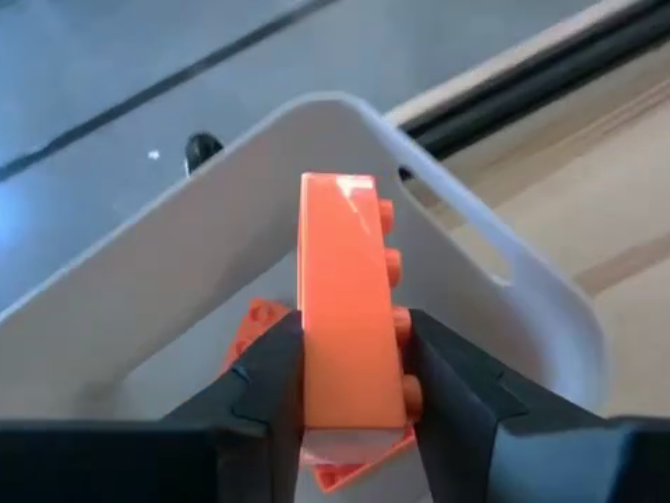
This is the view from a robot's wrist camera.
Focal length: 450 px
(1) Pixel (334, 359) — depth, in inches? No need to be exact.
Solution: about 4 in
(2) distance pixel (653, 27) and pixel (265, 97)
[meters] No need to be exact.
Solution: about 1.35 m
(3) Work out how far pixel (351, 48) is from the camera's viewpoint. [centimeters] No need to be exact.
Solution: about 149 cm
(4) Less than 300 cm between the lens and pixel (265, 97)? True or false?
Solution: true
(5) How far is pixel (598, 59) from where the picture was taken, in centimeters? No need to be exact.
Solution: about 24 cm
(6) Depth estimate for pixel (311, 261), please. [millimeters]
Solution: about 103 mm
